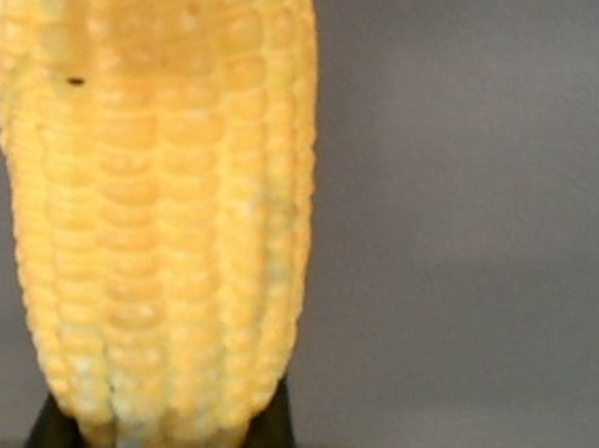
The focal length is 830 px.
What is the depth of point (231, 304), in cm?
11.6
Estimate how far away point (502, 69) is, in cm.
16.5
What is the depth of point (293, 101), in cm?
11.2
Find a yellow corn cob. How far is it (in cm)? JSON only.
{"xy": [152, 22], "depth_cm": 10.2}
